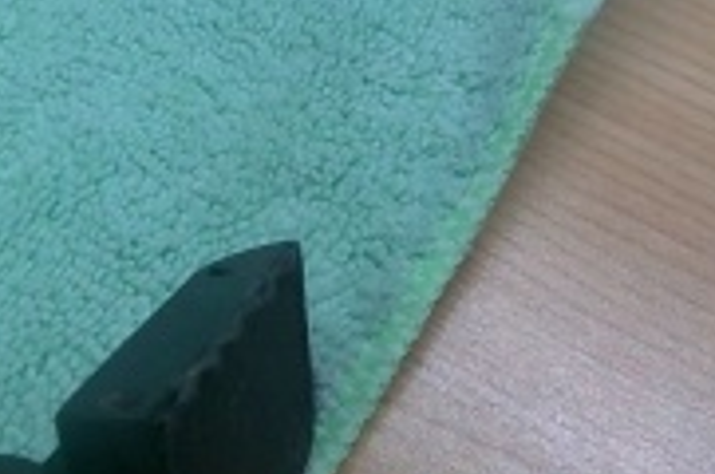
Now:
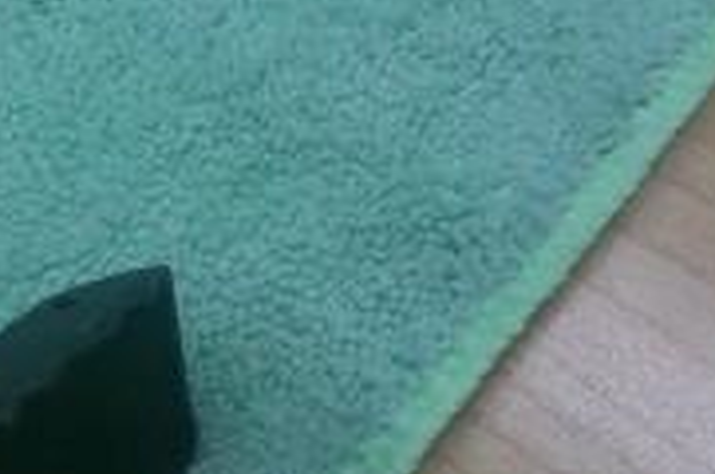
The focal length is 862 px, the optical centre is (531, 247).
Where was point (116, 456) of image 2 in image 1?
on the gripper
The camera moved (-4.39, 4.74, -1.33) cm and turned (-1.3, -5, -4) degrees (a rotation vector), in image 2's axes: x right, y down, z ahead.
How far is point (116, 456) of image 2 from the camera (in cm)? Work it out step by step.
Match in image 1: it moves with the camera, so can't triangulate
Estimated depth: about 7.2 cm
